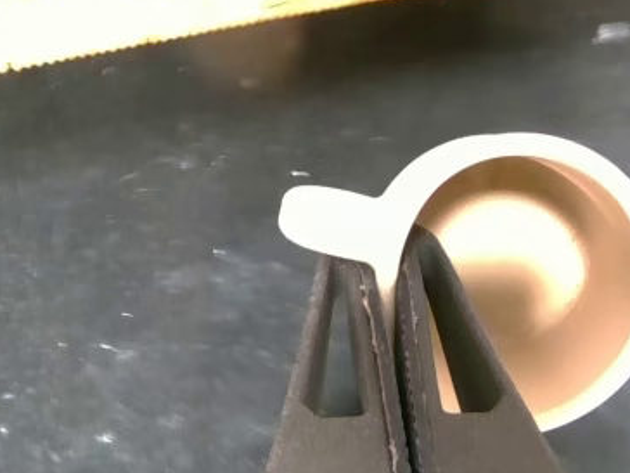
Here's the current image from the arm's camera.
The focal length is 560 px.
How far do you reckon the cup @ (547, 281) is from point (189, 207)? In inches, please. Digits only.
4.1

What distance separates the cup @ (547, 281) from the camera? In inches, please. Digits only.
5.1

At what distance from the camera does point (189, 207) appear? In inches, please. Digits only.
6.7

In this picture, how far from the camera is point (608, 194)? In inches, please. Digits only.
4.6

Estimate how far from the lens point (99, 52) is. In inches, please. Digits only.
6.4

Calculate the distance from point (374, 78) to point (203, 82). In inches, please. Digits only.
2.0

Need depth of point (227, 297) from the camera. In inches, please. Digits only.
6.9

